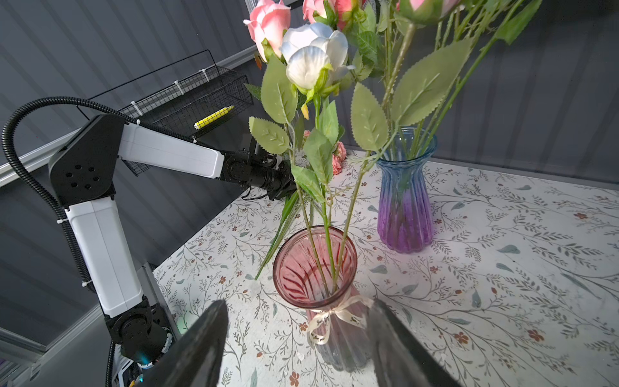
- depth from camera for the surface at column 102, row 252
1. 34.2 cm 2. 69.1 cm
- 1
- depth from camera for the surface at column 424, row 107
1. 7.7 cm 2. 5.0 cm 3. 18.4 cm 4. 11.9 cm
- 3
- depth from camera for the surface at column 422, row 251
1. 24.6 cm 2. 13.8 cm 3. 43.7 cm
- 3
